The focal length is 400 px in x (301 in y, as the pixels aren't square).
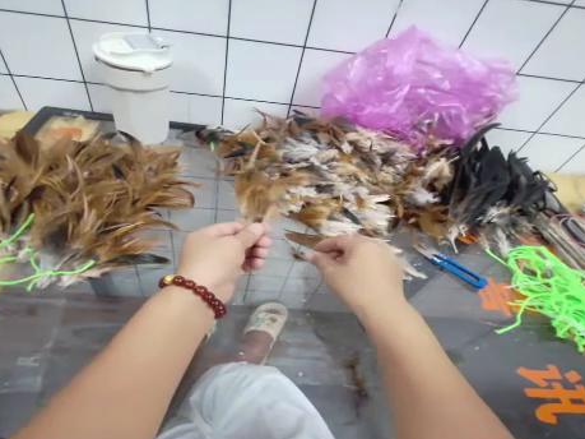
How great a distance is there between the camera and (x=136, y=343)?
0.852 feet

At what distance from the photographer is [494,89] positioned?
589mm

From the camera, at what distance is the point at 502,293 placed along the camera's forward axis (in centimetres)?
46.7

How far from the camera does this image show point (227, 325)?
1109 mm

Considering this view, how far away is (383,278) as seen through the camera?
1.173 ft

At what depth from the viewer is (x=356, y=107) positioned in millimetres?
538

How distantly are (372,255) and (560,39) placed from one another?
0.474 m

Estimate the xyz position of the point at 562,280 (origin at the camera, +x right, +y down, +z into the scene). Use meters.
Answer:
(0.304, 0.095, 0.466)

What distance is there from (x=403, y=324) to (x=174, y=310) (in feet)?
0.599

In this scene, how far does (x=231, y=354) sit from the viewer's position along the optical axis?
1018 millimetres

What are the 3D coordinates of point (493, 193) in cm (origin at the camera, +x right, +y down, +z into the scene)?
(26.2, -4.0, 55.5)

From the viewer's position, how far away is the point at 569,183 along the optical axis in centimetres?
76.9

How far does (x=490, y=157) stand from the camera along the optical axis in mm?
597

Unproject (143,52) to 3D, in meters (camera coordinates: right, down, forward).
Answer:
(-0.171, -0.247, 0.484)
